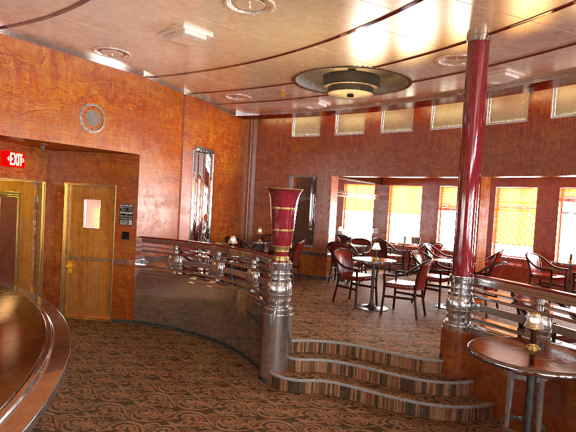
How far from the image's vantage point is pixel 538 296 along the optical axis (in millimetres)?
4255

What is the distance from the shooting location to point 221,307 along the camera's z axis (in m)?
6.42

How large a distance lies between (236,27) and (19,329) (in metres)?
3.48

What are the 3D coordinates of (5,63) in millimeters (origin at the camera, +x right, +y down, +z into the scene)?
(-3133, -1767, 5540)

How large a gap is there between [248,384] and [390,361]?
1.47m

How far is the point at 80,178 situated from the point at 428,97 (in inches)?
210

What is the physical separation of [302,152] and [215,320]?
4701 millimetres

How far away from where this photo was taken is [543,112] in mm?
6991

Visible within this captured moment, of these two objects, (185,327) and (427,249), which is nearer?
(185,327)

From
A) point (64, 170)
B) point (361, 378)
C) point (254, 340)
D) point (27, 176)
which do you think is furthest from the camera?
point (64, 170)

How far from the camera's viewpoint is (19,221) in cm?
724

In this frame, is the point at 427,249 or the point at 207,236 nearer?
the point at 207,236

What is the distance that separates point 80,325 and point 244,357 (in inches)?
103

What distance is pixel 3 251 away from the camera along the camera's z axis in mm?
7281

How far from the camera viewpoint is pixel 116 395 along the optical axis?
15.2 feet

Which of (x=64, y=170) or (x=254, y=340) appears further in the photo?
(x=64, y=170)

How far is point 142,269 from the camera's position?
286 inches

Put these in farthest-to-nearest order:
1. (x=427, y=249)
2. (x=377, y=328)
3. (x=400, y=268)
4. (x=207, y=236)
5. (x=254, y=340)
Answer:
(x=400, y=268) → (x=427, y=249) → (x=207, y=236) → (x=377, y=328) → (x=254, y=340)

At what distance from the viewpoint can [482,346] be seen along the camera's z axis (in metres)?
3.45

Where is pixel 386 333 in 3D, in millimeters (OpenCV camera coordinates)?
(1164, 1308, 5882)

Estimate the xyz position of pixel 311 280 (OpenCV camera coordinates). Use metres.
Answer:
(0.45, 1.12, 9.69)

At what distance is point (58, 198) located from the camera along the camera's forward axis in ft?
24.0

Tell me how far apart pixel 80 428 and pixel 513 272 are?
28.7 feet
